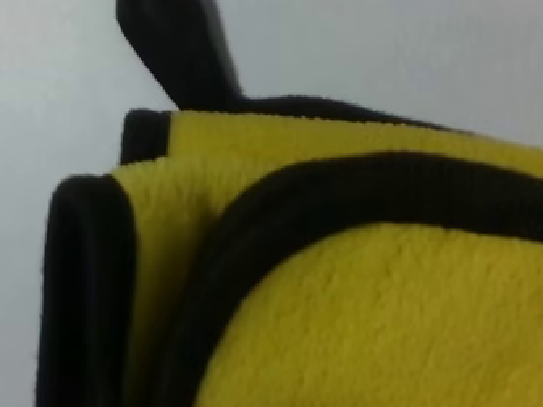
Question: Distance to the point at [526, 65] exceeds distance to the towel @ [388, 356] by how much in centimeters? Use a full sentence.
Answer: Compared with the towel @ [388, 356], the point at [526, 65] is farther from the lens by 3 cm.

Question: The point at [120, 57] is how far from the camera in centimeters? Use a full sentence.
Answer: The distance from the camera to the point at [120, 57] is 23 cm.

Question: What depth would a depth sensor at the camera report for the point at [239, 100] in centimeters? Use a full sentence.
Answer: Measured from the camera, the point at [239, 100] is 22 cm away.

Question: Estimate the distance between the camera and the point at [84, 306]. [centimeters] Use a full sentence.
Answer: The point at [84, 306] has a depth from the camera of 17 cm.

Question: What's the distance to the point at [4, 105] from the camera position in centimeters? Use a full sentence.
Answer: The point at [4, 105] appears at a camera distance of 23 cm.

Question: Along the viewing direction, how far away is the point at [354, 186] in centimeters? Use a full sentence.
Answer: Seen from the camera, the point at [354, 186] lies at a depth of 18 cm.

